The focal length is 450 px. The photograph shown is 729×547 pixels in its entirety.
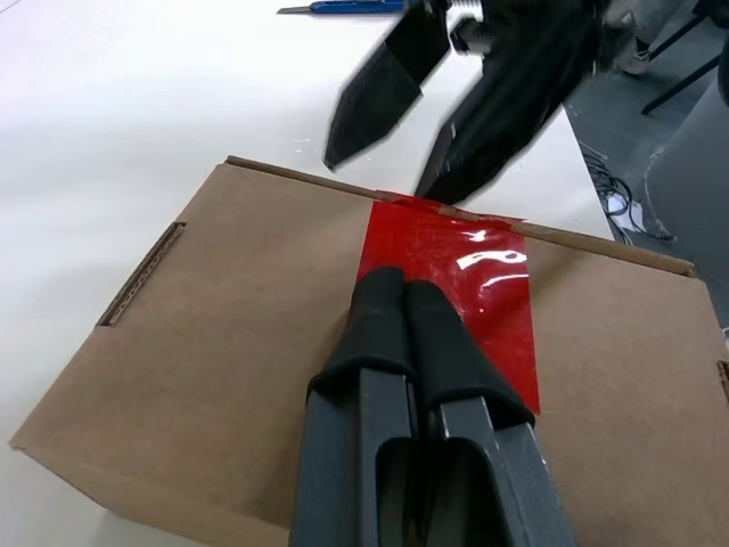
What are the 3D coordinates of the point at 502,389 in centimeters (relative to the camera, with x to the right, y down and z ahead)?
(2.0, 1.6, 6.4)

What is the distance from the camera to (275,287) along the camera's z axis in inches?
4.55

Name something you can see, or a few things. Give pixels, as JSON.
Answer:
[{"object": "red tape", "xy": [455, 292]}]

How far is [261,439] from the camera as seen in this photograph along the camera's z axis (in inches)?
3.56

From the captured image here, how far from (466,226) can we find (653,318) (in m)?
0.055

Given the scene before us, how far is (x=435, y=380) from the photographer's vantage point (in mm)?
64

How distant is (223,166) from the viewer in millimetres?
142

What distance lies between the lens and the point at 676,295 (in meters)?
0.121

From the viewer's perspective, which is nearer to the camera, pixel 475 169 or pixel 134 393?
pixel 134 393

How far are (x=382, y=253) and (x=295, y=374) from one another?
0.042m

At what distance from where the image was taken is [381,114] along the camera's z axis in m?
0.173

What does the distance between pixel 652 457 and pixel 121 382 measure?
11.4 centimetres

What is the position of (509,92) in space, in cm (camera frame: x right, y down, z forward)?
(4.1, -5.2, 12.6)

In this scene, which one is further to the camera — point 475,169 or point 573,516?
point 475,169

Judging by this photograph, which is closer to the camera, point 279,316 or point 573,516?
point 573,516

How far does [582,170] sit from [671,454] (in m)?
0.202

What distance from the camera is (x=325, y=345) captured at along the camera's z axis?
0.106m

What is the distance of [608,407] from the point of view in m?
0.100
